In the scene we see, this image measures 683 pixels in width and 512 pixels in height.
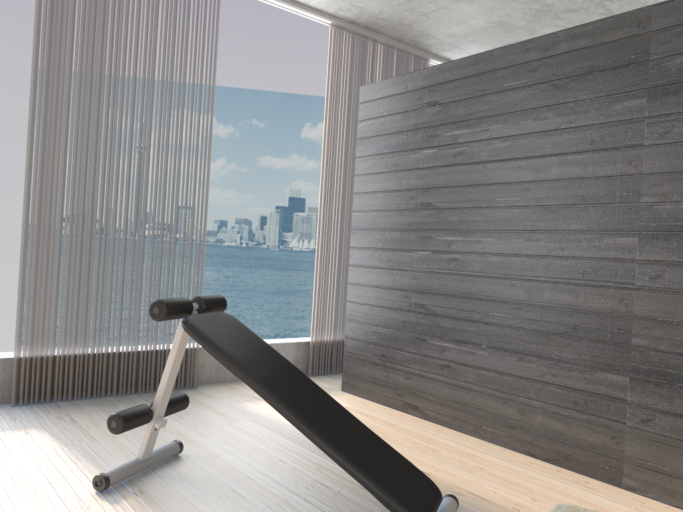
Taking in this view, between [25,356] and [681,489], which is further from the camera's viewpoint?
[25,356]

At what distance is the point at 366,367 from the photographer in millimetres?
3961

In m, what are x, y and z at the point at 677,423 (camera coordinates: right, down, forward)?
(1.39, 0.69, 2.45)

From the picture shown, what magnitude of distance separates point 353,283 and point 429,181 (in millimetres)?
942

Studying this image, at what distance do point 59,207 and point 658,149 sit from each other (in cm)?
310

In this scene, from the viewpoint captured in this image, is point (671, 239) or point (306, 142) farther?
point (306, 142)

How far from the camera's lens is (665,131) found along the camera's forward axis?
8.33 feet

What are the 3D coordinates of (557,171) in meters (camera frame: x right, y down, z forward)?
(1.07, -0.42, 2.93)

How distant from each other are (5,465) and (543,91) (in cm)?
301

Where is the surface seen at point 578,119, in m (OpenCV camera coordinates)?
(1.14, -0.66, 2.85)

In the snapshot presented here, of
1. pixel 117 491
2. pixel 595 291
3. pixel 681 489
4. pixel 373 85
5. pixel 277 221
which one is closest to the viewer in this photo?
pixel 117 491

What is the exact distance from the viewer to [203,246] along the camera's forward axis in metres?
3.96

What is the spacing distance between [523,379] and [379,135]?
6.09ft

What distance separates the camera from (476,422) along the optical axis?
324 cm

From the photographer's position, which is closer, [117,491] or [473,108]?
[117,491]

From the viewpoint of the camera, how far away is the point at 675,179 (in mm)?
2497

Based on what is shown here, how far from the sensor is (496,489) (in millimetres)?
2515

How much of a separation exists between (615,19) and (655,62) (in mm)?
309

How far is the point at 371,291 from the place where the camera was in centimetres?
395

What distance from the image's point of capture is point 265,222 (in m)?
33.0

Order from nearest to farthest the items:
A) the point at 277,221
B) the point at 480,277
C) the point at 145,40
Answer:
the point at 480,277 → the point at 145,40 → the point at 277,221

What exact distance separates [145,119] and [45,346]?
147cm

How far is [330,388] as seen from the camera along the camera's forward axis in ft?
13.8
